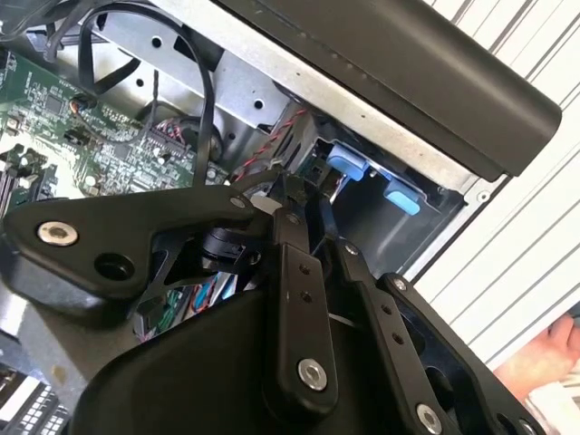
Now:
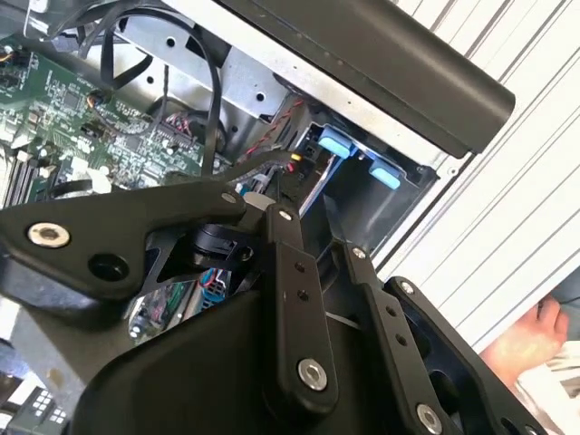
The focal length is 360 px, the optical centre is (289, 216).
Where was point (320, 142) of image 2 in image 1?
[329, 162]
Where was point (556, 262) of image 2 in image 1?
[577, 279]
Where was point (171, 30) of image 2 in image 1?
[157, 28]
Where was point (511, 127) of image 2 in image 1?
hidden
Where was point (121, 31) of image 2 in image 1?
[100, 29]
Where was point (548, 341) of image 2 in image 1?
[561, 358]
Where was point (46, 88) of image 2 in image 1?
[26, 91]
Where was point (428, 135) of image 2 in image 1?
[455, 155]
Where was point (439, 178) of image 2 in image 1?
[466, 203]
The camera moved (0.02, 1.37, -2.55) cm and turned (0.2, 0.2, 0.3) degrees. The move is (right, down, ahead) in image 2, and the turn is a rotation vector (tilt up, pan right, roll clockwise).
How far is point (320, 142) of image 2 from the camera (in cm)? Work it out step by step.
Same point in image 1: (329, 162)
Lens distortion: small
Corrected for the turn = (329, 162) rotated by (-0.2, -0.2, -0.3) degrees = (327, 163)
Shift in y = 163 − 142 = 21 px
Pixels from centre = 163 − 216 = -53 px
Depth = (focal length × move down − pixels from centre × move ahead) ÷ shift = (360 × 1.37 − (-53) × (-2.55)) ÷ 21 = (493.2 − 135.15) ÷ 21 = 358.05 ÷ 21 = 17.1 cm
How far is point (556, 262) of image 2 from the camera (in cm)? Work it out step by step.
Same point in image 1: (577, 279)
Lens distortion: small
Corrected for the turn = (577, 279) rotated by (-0.2, -0.2, -0.3) degrees = (575, 279)
Shift in x = 575 − 556 = 19 px
Pixels from centre = 575 − 289 = 286 px
Depth = (focal length × move right − pixels from centre × move ahead) ÷ shift = (360 × 0.02 − 286 × (-2.55)) ÷ 19 = (7.2 − (-729.3)) ÷ 19 = 736.5 ÷ 19 = 38.8 cm
